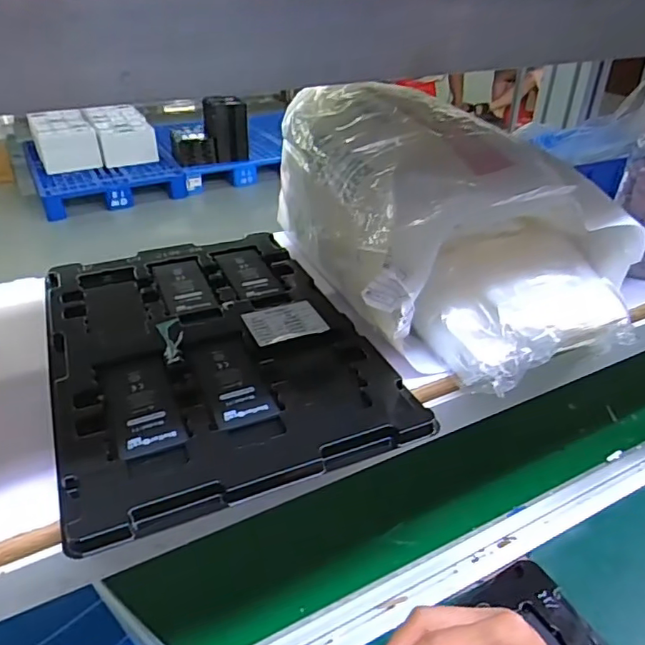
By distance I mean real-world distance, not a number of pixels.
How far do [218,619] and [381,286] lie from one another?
46.2 cm

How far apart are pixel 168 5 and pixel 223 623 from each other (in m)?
0.611

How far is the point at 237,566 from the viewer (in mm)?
627

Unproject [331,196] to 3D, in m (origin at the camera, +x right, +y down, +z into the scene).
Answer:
(0.007, -0.106, 0.467)

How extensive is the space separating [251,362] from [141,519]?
0.477ft

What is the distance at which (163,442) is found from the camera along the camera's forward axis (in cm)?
34.6

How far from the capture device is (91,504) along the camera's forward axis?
0.304m

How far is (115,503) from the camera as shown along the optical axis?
304 mm

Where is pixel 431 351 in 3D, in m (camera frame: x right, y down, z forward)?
(0.084, 0.023, 0.422)

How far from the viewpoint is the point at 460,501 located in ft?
1.995

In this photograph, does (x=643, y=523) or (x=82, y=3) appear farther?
(x=643, y=523)

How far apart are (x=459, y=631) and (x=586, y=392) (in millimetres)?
498

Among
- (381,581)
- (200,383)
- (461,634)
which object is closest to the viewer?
(461,634)

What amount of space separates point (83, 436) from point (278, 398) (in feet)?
0.415

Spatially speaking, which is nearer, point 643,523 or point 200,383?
point 200,383

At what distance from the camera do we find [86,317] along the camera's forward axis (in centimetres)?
46.1

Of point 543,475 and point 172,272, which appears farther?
point 543,475

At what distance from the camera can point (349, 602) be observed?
50.1cm

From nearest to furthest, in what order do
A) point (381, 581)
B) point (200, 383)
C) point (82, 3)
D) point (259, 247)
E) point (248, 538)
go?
point (82, 3) < point (200, 383) < point (381, 581) < point (259, 247) < point (248, 538)

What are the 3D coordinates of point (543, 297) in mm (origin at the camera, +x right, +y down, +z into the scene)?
(166, -19, 412)

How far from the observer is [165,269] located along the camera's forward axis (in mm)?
537

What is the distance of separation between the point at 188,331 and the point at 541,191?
28.2 cm

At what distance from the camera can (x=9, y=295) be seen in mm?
514
